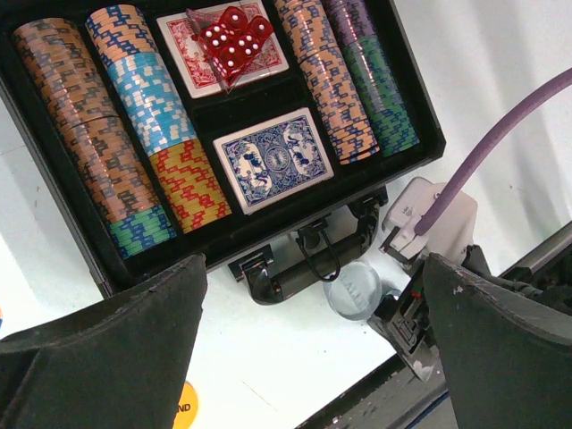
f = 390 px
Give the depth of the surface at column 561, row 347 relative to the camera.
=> around 6.1 cm
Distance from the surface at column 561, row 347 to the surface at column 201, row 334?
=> around 30.1 cm
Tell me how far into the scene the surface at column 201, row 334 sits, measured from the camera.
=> around 32.7 cm
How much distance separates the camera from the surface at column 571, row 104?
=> around 51.2 cm
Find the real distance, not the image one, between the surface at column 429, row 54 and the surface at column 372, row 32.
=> around 11.7 cm
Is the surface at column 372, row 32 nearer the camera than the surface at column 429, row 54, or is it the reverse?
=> the surface at column 372, row 32
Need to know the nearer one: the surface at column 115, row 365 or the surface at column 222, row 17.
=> the surface at column 115, row 365
